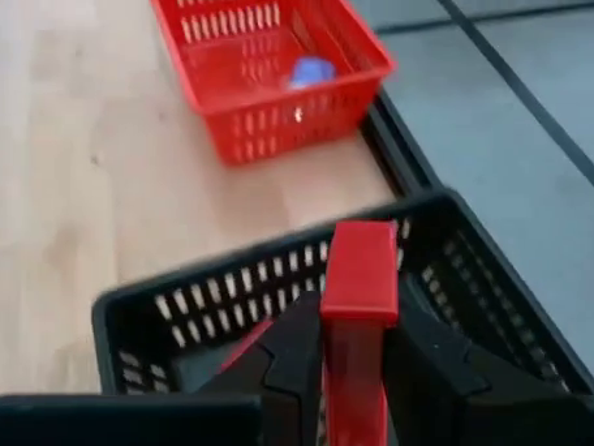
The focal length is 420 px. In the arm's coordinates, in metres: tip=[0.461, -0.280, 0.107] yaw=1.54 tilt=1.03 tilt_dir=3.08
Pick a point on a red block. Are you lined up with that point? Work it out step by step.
Red block: at (360, 278)
Where the gripper would land, going straight down: (346, 309)
Error right in the image ≈ 0.001 m
Error up in the image ≈ -0.002 m
Image right, in the arm's axes = (cos(yaw), sin(yaw)) = (cos(1.54), sin(1.54)) = (0.031, 1.000)
Image up, in the arm's axes = (-sin(yaw), cos(yaw)) = (-1.000, 0.031)
Move = error right · image right + error up · image up = 0.001 · (0.031, 1.000) + (-0.002) · (-1.000, 0.031) = (0.002, 0.001) m
New position = tip + move = (0.461, -0.280) + (0.002, 0.001) = (0.463, -0.279) m
Distance to move = √(0.002² + 0.001²) = 0.002 m
Lined up (within 0.02 m)? 0.002 < 0.02, so yes
